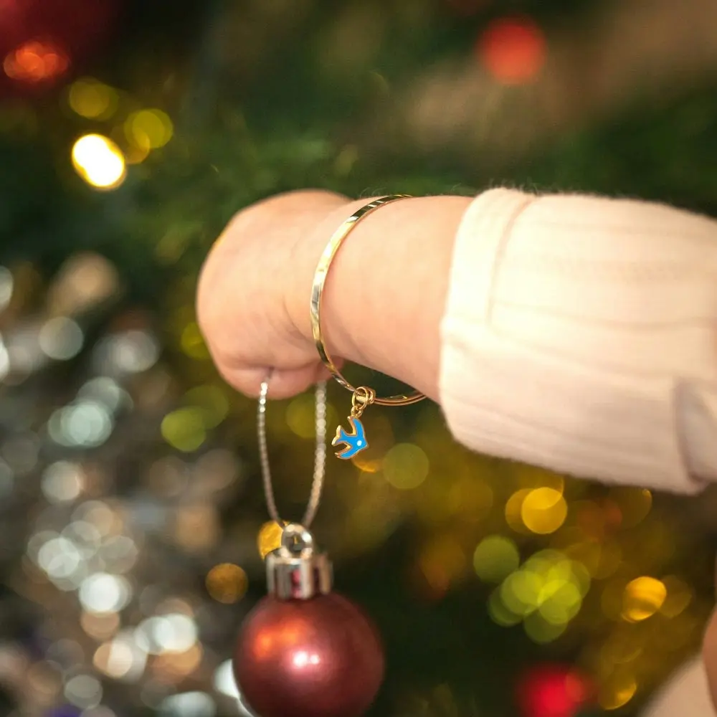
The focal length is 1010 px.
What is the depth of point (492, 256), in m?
0.192
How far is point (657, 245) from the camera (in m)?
0.186
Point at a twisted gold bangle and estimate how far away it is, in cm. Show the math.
Location: (358, 392)
Edges: (345, 222), (355, 452)
Size in the image = √((355 − 345)² + (452 − 222)²) = 230 px
Real size ≈ 5.0 cm
Distance = focal length × real size / size in the image = 1010 × 5.0 / 230 = 22.0 cm
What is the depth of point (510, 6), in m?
0.315
